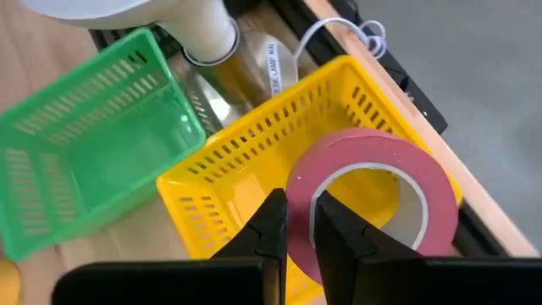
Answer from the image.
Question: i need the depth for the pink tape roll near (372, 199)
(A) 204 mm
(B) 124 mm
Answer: A

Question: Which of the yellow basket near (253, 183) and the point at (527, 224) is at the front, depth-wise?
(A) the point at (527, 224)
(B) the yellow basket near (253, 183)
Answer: B

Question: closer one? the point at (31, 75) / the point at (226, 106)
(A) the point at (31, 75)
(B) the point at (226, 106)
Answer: B

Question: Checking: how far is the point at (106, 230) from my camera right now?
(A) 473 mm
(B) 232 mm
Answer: B

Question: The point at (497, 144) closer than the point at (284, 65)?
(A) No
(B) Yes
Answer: A

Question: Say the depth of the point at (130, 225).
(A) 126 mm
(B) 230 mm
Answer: B

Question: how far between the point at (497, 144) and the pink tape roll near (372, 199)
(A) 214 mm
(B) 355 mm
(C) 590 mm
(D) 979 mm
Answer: D

